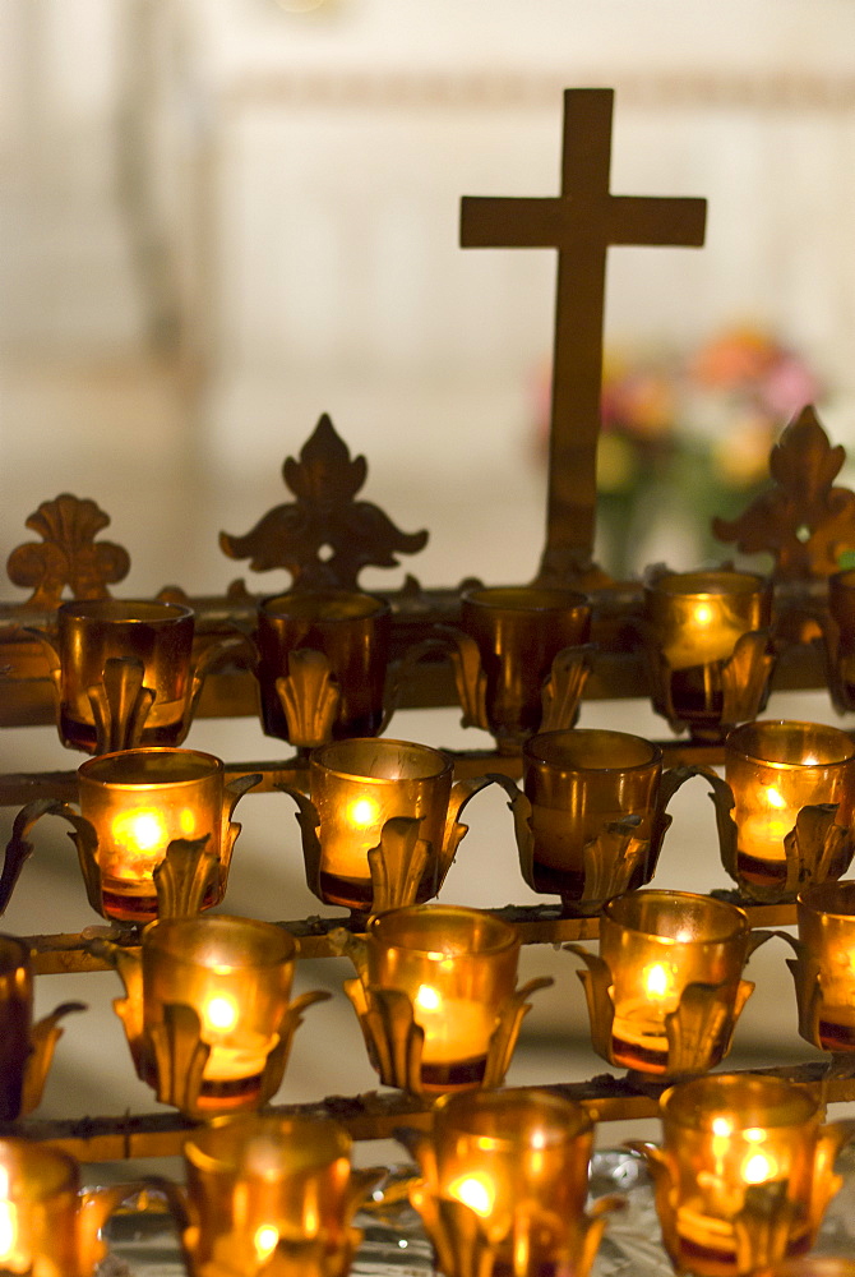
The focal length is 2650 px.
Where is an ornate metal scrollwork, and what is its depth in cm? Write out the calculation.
Position in the image: (324, 522)
Edge pixels: (225, 553), (373, 505)
Span in pixels = √((373 − 225)² + (553 − 505)²) = 156 px
Actual span ≈ 8.0 cm
Distance from the camera = focal length × actual span / span in pixels = 2650 × 8.0 / 156 = 135.9 cm
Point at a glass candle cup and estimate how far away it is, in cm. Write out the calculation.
Position in the image: (447, 982)
Edge pixels: (425, 904), (475, 1086)
Span in pixels = √((475 − 425)² + (1086 − 904)²) = 189 px
Actual span ≈ 7.3 cm
Distance from the camera = focal length × actual span / span in pixels = 2650 × 7.3 / 189 = 102.4 cm
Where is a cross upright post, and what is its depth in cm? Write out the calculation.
Position in the image: (579, 307)
Edge pixels: (568, 579), (587, 88)
Span in pixels = √((587 − 568)² + (579 − 88)²) = 491 px
Actual span ≈ 26.1 cm
Distance from the camera = focal length × actual span / span in pixels = 2650 × 26.1 / 491 = 140.9 cm
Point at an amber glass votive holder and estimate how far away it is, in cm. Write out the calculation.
Position in the image: (209, 1012)
Edge pixels: (204, 914), (217, 1114)
Span in pixels = √((217 − 204)² + (1114 − 914)²) = 200 px
Actual span ≈ 7.7 cm
Distance from the camera = focal length × actual span / span in pixels = 2650 × 7.7 / 200 = 102.0 cm
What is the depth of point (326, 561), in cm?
137.5
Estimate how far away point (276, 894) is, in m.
1.880
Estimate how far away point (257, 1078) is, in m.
1.027
